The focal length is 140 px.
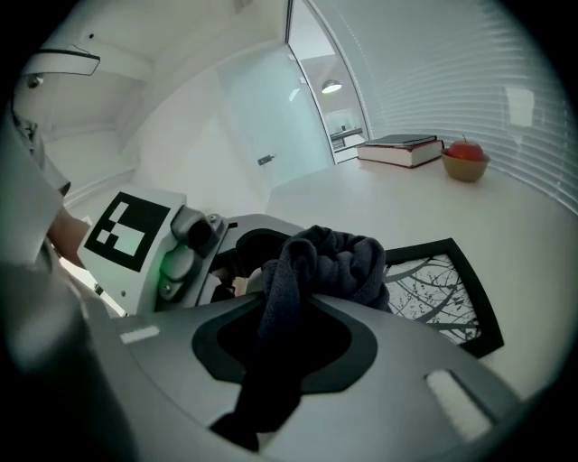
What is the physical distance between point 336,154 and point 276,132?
0.97 metres

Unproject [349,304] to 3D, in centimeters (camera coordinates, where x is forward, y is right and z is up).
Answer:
(7.5, 3.7, -4.9)

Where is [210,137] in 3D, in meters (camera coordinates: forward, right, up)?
(1.336, -0.960, 1.085)

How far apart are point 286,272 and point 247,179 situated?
1.75 m

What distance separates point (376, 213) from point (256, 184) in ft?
5.45

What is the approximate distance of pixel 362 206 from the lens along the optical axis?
0.23 meters

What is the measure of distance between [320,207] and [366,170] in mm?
234

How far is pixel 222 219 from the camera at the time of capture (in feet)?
0.41

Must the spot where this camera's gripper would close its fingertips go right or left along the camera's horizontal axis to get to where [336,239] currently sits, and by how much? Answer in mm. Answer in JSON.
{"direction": "right", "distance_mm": 45}

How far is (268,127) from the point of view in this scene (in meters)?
1.35

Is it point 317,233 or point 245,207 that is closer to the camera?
point 317,233

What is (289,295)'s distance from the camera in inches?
3.30

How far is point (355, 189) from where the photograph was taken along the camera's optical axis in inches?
11.67

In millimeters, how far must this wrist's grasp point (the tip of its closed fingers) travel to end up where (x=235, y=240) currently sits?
61

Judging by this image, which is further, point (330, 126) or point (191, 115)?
point (330, 126)

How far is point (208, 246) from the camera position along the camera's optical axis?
10.4 cm

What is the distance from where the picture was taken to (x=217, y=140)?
1361 millimetres

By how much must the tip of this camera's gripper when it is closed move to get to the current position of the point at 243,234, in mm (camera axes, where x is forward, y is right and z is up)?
(17, -37, 47)

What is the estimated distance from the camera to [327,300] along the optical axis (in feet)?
0.26

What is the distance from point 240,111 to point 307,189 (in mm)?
1575

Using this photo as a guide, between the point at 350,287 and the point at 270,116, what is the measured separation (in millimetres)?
1787

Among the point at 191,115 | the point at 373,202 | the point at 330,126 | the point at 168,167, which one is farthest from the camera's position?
the point at 330,126

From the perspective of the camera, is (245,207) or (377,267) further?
(245,207)

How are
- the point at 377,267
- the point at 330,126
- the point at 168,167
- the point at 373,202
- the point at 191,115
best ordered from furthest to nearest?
1. the point at 330,126
2. the point at 168,167
3. the point at 191,115
4. the point at 373,202
5. the point at 377,267

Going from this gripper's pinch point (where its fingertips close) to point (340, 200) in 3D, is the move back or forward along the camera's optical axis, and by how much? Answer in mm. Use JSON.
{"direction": "forward", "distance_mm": 169}

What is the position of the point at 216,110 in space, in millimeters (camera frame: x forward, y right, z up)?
(1186, -866, 1369)

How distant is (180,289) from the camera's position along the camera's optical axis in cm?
7.6
